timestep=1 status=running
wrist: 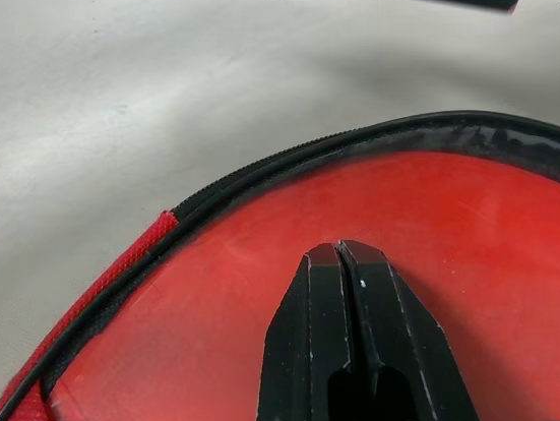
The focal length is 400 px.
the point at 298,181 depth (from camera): 4.9 in
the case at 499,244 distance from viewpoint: 4.1 in
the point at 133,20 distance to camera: 10.3 in
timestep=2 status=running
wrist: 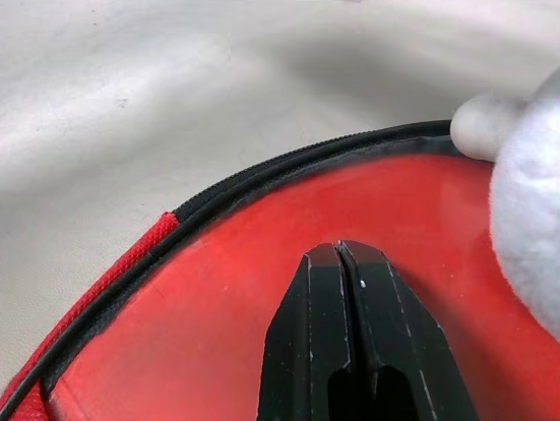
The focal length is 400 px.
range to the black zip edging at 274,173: 5.0 in
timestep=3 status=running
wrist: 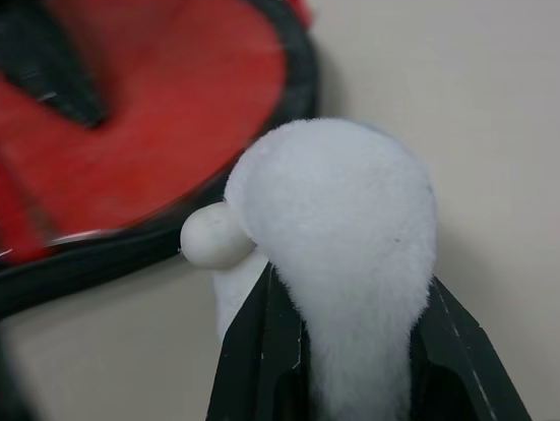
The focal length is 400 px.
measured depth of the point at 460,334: 2.5 in
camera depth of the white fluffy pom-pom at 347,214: 2.6 in
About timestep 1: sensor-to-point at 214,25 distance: 9.5 in
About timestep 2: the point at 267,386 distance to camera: 2.4 in
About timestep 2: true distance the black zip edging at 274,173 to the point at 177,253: 1.5 in
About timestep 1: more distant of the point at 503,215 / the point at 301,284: The point at 503,215
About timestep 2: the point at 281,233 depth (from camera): 4.5 in
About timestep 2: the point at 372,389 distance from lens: 2.4 in
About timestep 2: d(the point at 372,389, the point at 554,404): 1.8 in
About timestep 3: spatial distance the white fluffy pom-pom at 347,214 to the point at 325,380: 1.0 in
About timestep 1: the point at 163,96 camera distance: 8.1 in
